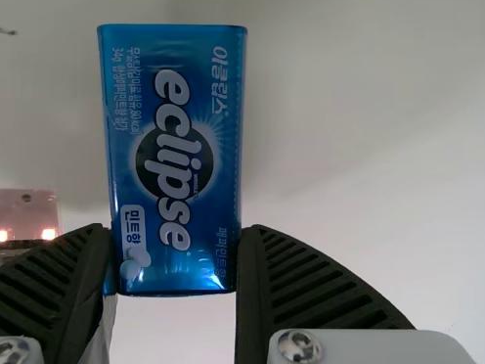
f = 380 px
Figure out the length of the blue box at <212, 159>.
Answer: Best guess, 3 inches.
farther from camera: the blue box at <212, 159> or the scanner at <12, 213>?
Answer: The scanner lies farther out.
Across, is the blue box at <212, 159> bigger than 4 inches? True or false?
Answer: false
